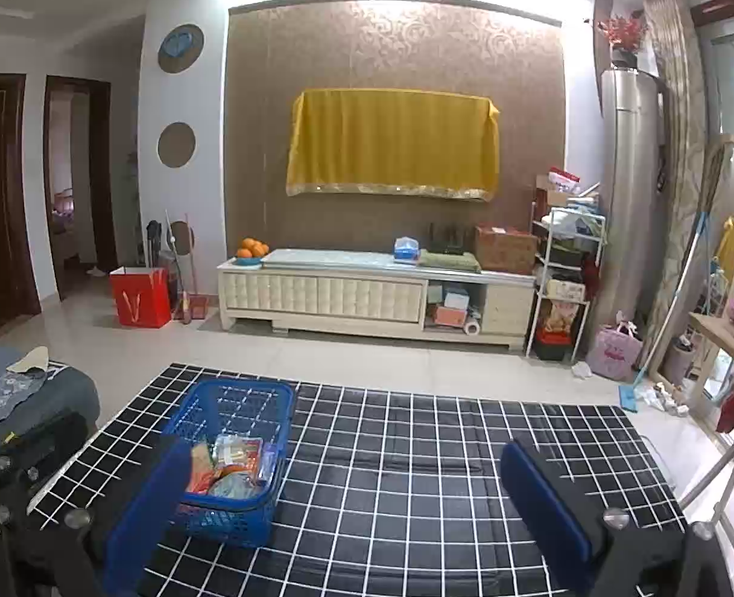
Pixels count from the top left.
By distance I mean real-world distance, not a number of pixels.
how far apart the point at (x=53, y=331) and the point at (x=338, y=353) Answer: 6.7 feet
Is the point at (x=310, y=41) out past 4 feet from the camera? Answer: yes
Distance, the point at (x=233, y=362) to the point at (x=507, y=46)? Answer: 7.8 feet
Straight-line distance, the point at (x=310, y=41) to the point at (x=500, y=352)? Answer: 7.0 feet
